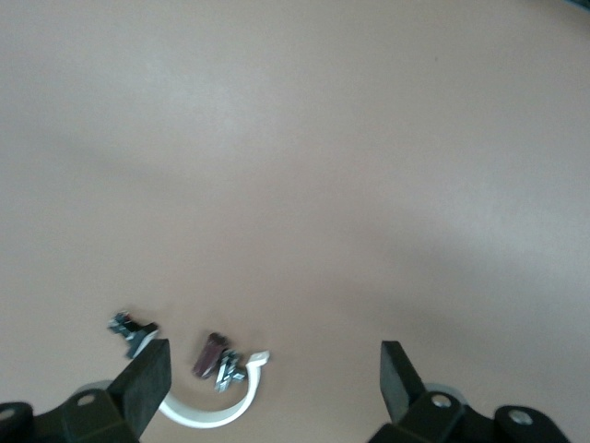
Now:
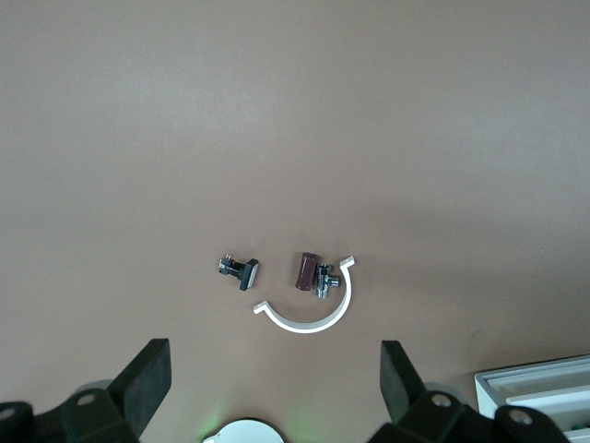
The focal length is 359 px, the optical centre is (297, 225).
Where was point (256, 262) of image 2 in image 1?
[155, 328]
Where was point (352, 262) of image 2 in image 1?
[264, 361]
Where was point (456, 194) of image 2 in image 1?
[404, 315]
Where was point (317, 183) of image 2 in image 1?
[248, 259]
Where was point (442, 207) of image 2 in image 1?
[385, 325]
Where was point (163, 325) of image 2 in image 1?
[29, 368]
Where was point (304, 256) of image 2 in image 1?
[211, 338]
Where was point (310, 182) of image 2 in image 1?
[240, 255]
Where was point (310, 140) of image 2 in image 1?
[252, 209]
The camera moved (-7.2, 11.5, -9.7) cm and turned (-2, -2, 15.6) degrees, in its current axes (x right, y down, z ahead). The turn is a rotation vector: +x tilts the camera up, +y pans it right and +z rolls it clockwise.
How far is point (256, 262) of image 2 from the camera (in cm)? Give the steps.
Match in image 1: (155, 328)
Lens distortion: small
With the camera's turn undone = (155, 328) rotated by (2, 2, -15.6) degrees = (201, 345)
Parallax in y = 345 - 262 = 83 px
Pixels from centre = 345 - 225 = 120 px
Depth = (focal length * move down - pixels from centre * move ahead) / parallax = (359 * 11.5 - 120 * (-9.7)) / 83 = (4128.5 - (-1164)) / 83 = 5292.5 / 83 = 63.8 cm
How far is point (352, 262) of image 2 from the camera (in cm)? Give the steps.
Match in image 1: (264, 361)
Lens distortion: small
With the camera's turn undone = (264, 361) rotated by (2, 2, -15.6) degrees = (312, 349)
Parallax in y = 349 - 262 = 87 px
Pixels from centre = 349 - 225 = 124 px
Depth = (focal length * move down - pixels from centre * move ahead) / parallax = (359 * 11.5 - 124 * (-9.7)) / 87 = (4128.5 - (-1202.8)) / 87 = 5331.3 / 87 = 61.3 cm
